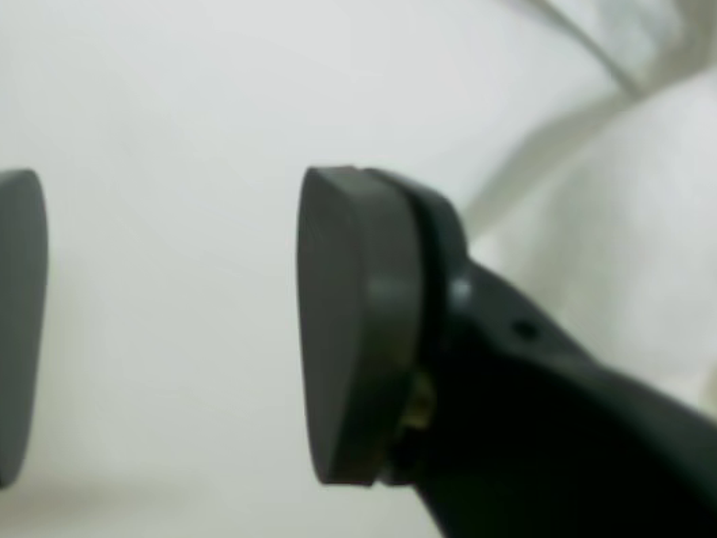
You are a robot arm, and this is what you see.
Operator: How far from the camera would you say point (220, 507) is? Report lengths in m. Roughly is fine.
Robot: 0.25 meters
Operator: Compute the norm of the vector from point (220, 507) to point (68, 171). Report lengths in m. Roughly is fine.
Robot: 0.13 meters
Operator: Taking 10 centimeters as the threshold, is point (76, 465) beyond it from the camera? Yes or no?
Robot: yes
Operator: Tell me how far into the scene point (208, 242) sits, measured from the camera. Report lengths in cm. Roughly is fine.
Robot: 23 centimeters
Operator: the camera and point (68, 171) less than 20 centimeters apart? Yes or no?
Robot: no
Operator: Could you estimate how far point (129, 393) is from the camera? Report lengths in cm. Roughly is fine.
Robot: 26 centimeters
